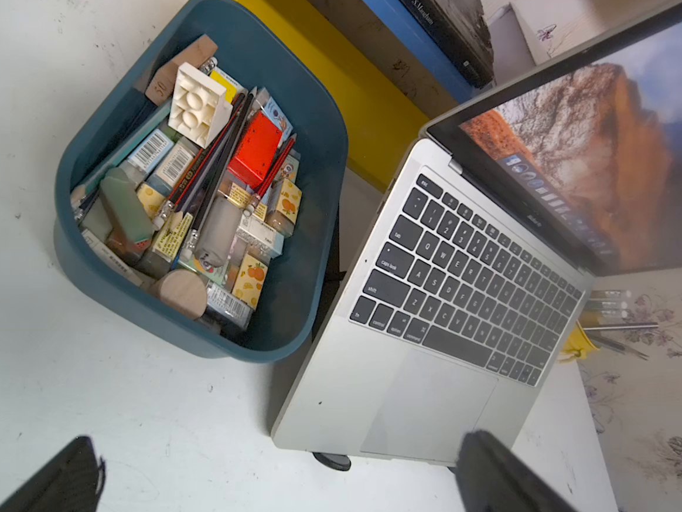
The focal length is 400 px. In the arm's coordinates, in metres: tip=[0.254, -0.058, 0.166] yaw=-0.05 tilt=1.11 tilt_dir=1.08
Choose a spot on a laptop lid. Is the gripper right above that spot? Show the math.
Laptop lid: at (668, 151)
Spot straight below the gripper: (84, 450)
Offset right in the image: about 0.247 m
Offset up in the image: about 0.158 m
Image right, in the arm's axes = (cos(yaw), sin(yaw)) = (cos(-0.05), sin(-0.05)) = (0.999, -0.050)
Image up, in the arm's axes = (-sin(yaw), cos(yaw)) = (0.050, 0.999)
Move = offset right * image right + offset up * image up = 0.247 * (0.999, -0.050) + 0.158 * (0.050, 0.999) = (0.255, 0.145) m
New position = tip + move = (0.254, -0.058) + (0.255, 0.145) = (0.509, 0.087) m
Length of the move = sqrt(0.255^2 + 0.145^2) = 0.293 m
Lined up (within 0.02 m)? 0.293 >= 0.02, so no
